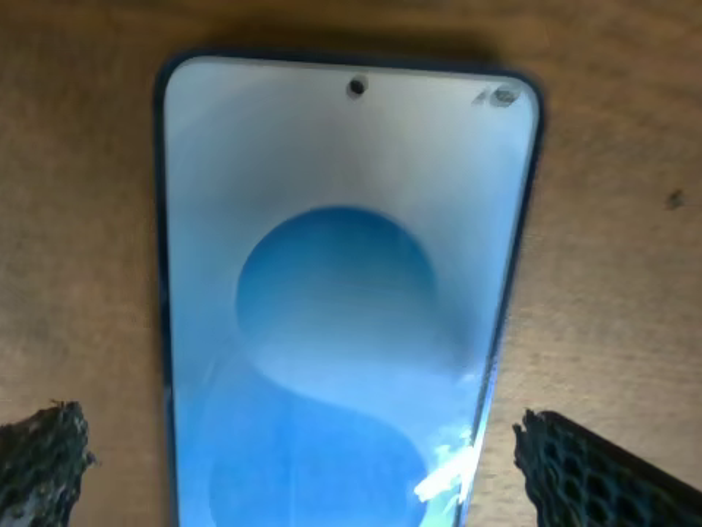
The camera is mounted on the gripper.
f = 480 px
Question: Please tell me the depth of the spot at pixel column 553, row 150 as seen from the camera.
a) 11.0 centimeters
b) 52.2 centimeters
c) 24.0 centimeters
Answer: a

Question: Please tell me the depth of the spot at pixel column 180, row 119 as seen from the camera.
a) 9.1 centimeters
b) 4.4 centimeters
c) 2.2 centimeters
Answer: a

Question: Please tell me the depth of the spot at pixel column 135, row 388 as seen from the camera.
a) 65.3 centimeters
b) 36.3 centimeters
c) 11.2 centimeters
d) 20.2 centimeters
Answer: c

